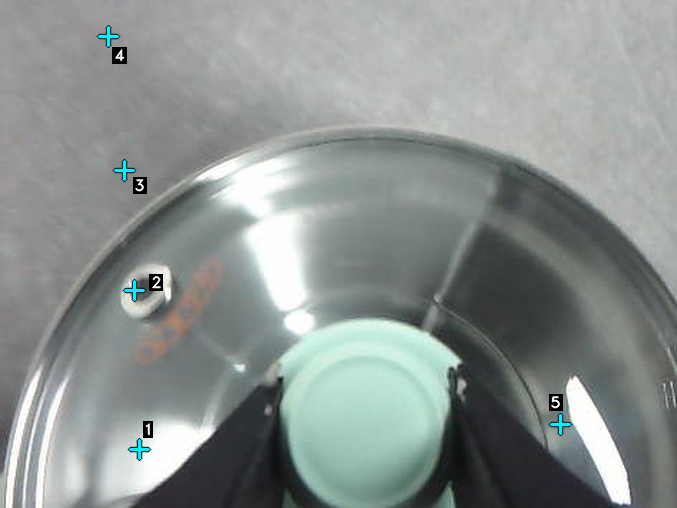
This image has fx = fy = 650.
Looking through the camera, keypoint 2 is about 161 millimetres away.
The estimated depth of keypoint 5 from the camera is 154 millimetres.
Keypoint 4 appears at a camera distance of 379 millimetres.
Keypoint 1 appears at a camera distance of 162 millimetres.
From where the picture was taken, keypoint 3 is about 348 millimetres away.
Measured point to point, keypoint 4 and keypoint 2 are 269 millimetres apart.
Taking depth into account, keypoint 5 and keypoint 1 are 101 millimetres apart.
